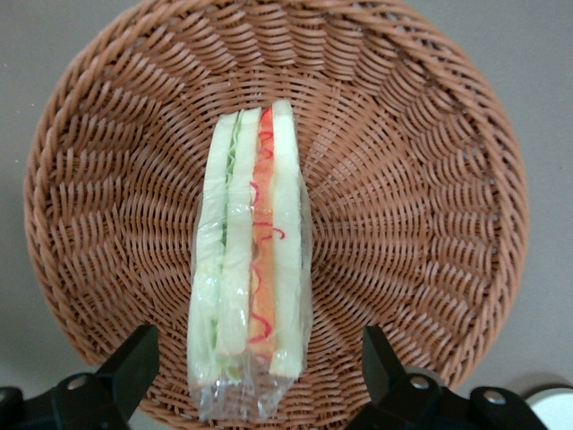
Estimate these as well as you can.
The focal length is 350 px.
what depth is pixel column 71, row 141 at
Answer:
7.9 inches.
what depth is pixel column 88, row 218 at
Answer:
9.1 inches.
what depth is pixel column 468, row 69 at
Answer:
6.7 inches.
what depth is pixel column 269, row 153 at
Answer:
7.1 inches.
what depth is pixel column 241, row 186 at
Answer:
6.7 inches.
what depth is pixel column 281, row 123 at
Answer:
7.5 inches.
